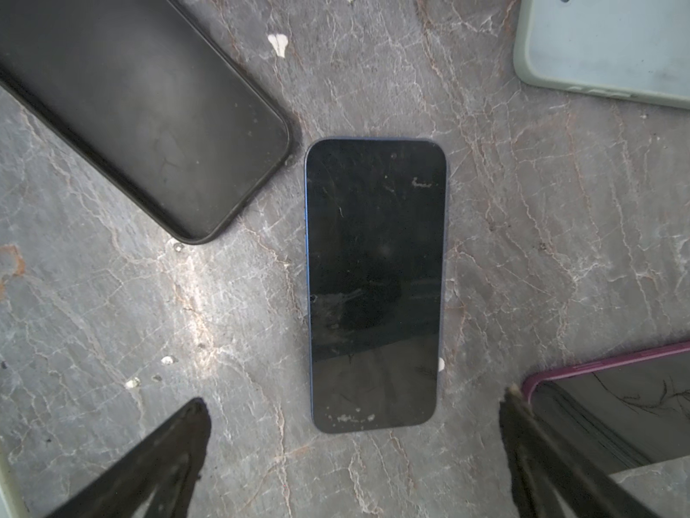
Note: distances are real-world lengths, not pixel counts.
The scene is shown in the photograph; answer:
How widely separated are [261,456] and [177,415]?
106mm

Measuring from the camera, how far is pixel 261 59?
137 mm

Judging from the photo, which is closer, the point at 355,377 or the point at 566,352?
the point at 355,377

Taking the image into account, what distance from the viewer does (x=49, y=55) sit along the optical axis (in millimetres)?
127

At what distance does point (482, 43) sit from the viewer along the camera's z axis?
146mm

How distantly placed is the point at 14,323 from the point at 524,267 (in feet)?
0.861

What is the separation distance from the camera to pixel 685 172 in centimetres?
17.0

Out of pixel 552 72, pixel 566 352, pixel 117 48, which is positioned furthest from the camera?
pixel 566 352

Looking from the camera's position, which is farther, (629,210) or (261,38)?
(629,210)

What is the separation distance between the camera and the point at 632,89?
0.157m

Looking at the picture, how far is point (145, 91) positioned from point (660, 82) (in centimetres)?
27.3

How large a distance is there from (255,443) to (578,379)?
0.637 ft

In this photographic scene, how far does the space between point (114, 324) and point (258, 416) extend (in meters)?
0.085

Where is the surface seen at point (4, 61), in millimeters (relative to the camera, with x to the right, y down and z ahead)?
(-145, -79, 126)

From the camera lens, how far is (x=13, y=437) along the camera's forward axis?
15.2cm

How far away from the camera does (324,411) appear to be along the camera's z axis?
0.530ft

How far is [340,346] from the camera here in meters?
0.156

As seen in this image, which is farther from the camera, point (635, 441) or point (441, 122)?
point (635, 441)

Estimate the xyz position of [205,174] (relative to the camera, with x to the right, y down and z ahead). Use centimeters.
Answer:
(-6.7, -3.8, 14.1)

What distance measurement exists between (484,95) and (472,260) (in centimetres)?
8.3

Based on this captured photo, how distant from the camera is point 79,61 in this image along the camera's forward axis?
12.9 cm

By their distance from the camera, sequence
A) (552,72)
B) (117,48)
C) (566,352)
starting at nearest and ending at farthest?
(117,48) < (552,72) < (566,352)

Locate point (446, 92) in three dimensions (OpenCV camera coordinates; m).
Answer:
(0.053, -0.081, 0.148)
